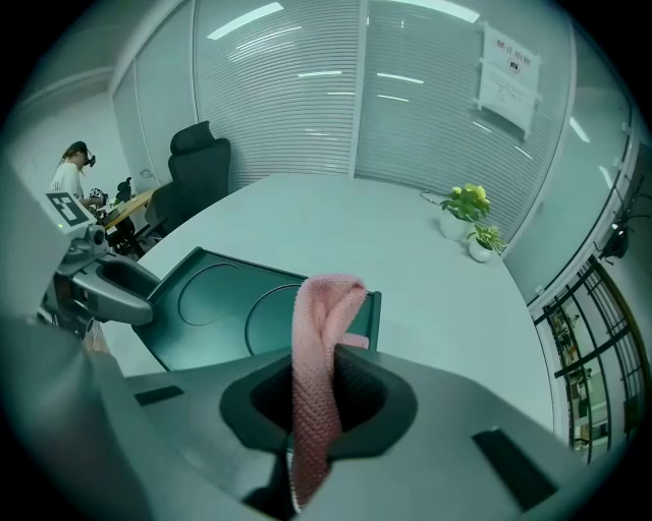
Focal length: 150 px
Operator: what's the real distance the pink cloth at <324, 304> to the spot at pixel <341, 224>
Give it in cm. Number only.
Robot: 29.1
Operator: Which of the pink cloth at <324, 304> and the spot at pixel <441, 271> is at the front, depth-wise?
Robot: pink cloth at <324, 304>
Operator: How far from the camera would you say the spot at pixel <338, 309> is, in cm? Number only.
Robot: 9.8
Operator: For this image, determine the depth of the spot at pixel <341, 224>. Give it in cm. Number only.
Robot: 36.1
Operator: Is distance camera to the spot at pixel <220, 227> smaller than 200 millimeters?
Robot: no
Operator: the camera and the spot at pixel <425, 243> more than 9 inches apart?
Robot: yes
